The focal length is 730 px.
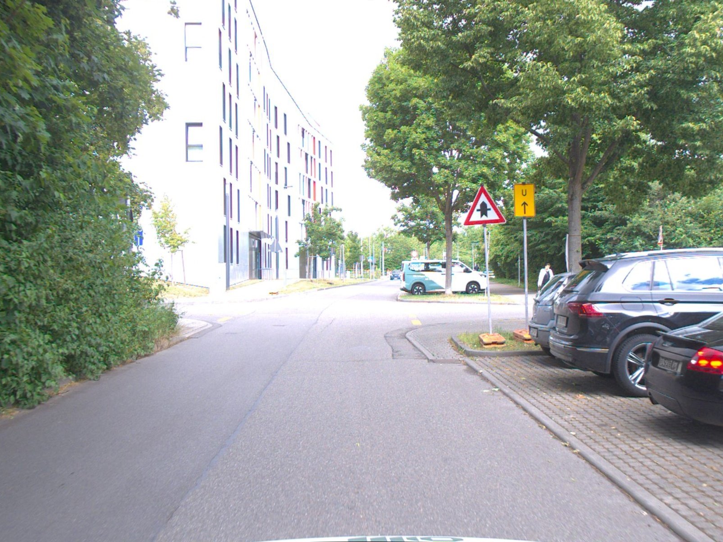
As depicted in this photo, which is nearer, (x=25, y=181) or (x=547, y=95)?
(x=25, y=181)

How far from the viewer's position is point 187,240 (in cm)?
4013

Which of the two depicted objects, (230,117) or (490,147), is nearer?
(490,147)

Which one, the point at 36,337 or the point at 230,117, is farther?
the point at 230,117

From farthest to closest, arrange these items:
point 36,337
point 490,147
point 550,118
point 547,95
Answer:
point 490,147
point 550,118
point 547,95
point 36,337

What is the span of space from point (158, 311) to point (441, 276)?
28.8 metres

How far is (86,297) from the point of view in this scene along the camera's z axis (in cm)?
915

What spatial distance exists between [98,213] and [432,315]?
51.2 ft

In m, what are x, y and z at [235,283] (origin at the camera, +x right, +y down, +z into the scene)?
(-8.47, 0.83, 48.96)

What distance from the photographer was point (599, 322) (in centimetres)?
863

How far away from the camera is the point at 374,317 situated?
2397 centimetres

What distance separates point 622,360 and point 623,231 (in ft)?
94.3

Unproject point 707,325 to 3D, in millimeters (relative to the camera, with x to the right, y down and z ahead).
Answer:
(3226, 487, 6779)

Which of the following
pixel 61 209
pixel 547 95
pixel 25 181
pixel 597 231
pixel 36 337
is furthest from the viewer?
pixel 597 231

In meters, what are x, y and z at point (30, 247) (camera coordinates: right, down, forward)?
(-3.48, -0.23, 7.70)

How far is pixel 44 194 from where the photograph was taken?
8.15 m

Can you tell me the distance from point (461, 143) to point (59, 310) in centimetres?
2640

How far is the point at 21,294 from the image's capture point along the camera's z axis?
7415mm

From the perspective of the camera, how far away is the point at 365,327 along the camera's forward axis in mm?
19828

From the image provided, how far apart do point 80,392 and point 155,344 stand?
11.8 feet

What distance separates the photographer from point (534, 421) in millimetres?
7599

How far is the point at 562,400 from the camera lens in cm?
848

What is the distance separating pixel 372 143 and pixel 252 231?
26592 millimetres
